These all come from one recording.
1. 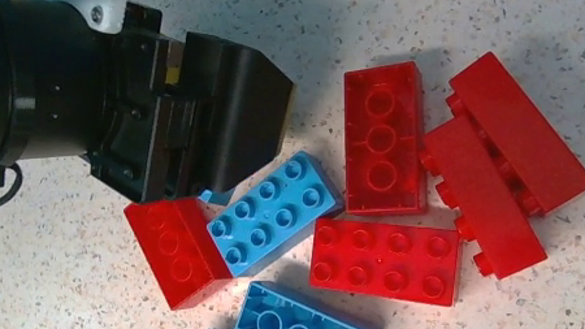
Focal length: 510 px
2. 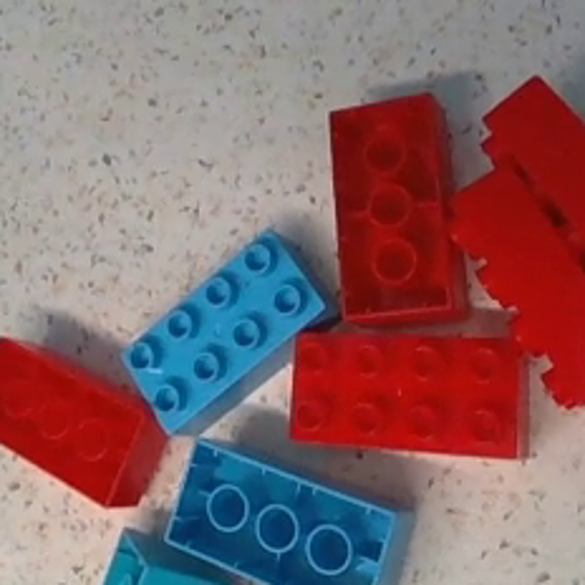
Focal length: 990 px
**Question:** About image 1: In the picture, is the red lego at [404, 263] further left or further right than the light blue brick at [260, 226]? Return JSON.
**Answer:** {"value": "right"}

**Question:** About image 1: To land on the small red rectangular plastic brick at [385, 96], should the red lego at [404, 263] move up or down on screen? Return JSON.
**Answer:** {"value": "up"}

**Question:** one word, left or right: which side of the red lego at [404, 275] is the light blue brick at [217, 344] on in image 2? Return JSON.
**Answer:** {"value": "left"}

